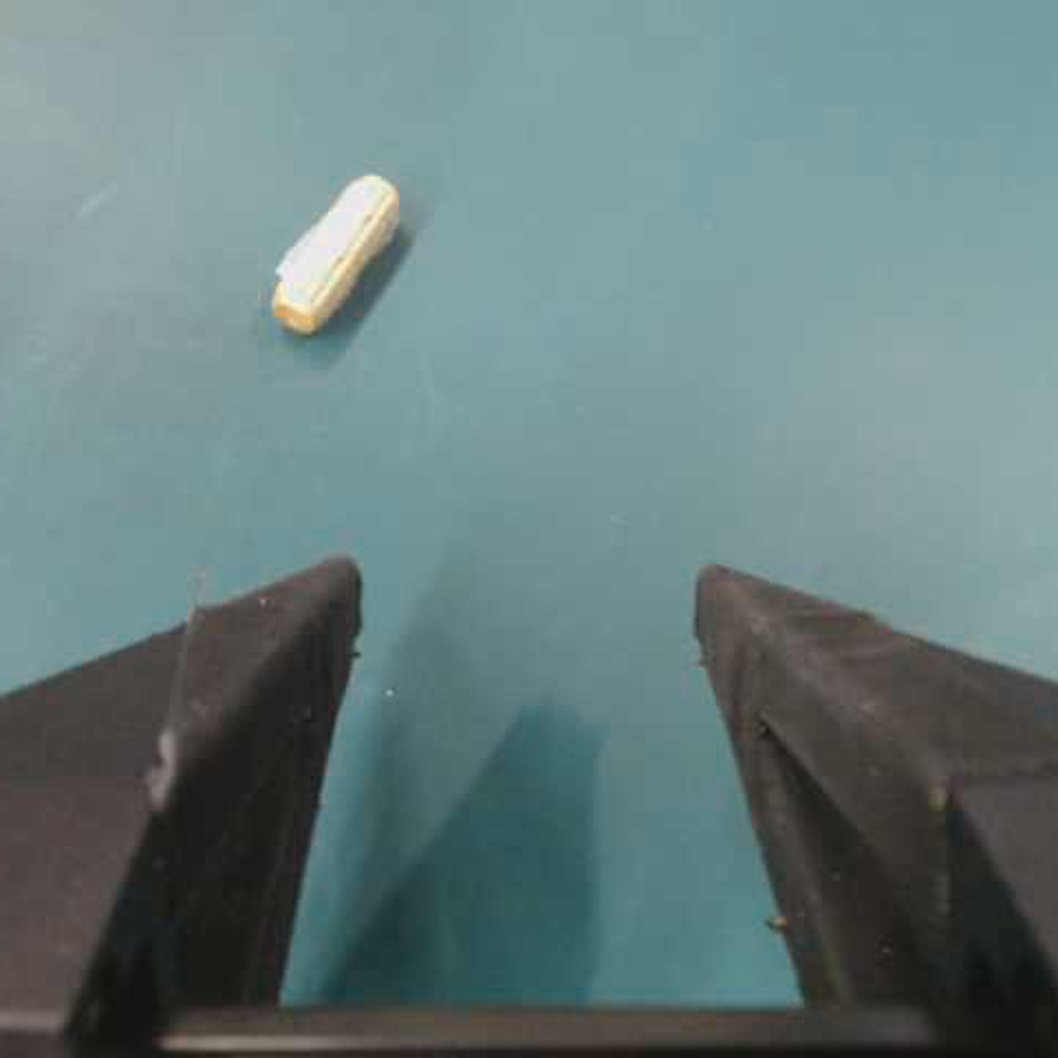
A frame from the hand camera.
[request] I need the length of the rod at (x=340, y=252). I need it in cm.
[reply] 2.5 centimeters.
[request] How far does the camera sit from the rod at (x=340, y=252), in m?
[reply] 0.189 meters.
